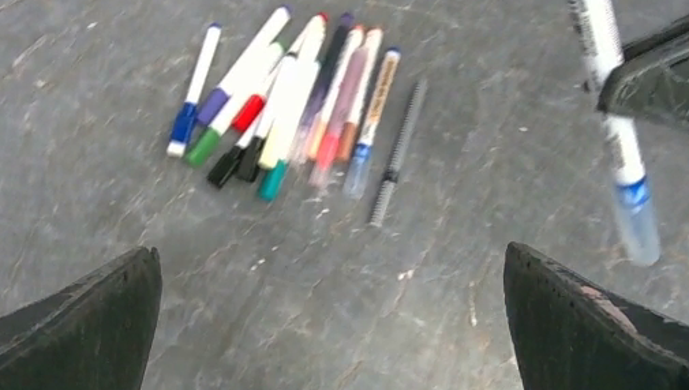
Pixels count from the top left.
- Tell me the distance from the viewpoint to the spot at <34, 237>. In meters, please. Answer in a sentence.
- The camera is separated from the spot at <34, 237> by 0.40m.
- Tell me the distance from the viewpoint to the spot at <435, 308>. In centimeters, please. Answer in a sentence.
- The depth of the spot at <435, 308> is 44cm.
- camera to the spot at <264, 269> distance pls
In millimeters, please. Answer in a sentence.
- The depth of the spot at <264, 269> is 423mm.
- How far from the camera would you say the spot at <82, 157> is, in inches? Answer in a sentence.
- The range from the camera to the spot at <82, 157> is 16in.
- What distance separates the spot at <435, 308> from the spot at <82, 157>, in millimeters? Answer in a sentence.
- The estimated distance from the spot at <82, 157> to the spot at <435, 308> is 279mm.
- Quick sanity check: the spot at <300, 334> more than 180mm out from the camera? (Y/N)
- Y
